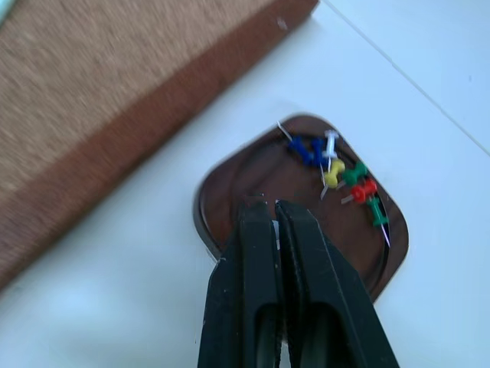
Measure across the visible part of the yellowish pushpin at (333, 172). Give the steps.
Actual size ≈ 1.5 cm
Opposite edges: (327, 186), (340, 160)
Size in pixels = √((340 - 327)² + (186 - 160)²) = 29 px
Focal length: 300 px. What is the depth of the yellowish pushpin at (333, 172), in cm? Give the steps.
Distance from the camera = focal length × actual size / size in pixels = 300 × 1.5 / 29 = 15.5 cm
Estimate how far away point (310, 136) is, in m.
0.16
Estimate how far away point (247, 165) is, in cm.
13.8
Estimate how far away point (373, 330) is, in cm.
5.5
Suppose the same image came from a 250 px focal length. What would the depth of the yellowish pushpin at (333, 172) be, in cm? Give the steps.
Distance from the camera = focal length × actual size / size in pixels = 250 × 1.5 / 29 = 12.9 cm
